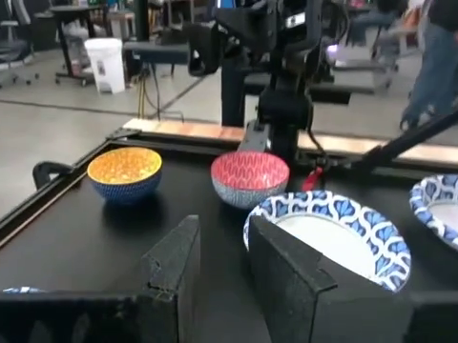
(1) what depth is the light blue patterned bowl at (322, 205) at
Options: 435 mm | 905 mm
Solution: 435 mm
(2) What is the fingertip distance to the small bowl at (249, 172)?
Options: 726 mm | 422 mm
Solution: 422 mm
(3) Side of the light blue patterned bowl at (322, 205) with respect to the end effector: left or right?
Options: left | right
Solution: right
